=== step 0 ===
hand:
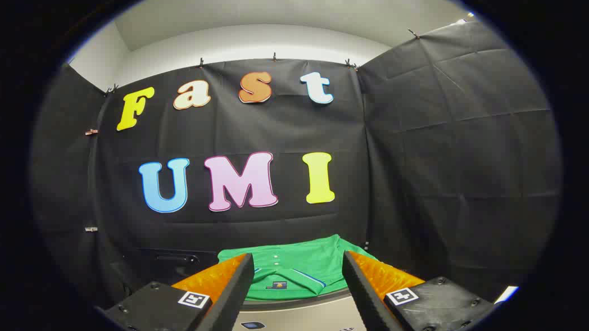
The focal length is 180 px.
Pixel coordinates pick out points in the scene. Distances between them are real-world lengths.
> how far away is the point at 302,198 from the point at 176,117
87.7 cm.
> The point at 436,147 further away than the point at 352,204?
No.
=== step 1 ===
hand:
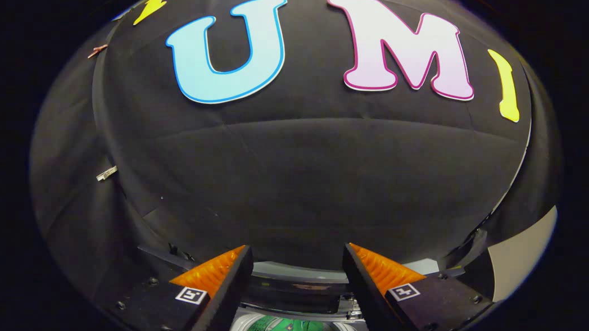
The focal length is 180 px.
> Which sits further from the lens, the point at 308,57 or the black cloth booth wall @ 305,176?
The black cloth booth wall @ 305,176.
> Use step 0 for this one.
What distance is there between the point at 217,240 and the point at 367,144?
104.8 cm.
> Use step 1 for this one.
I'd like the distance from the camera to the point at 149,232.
61.3 cm.
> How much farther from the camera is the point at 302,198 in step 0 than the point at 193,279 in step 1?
85.6 cm.
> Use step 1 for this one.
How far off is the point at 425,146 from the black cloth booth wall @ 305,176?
31.4 cm.
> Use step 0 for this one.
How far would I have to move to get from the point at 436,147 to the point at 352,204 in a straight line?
58.4 cm.
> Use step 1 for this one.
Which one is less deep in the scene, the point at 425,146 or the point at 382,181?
The point at 425,146.
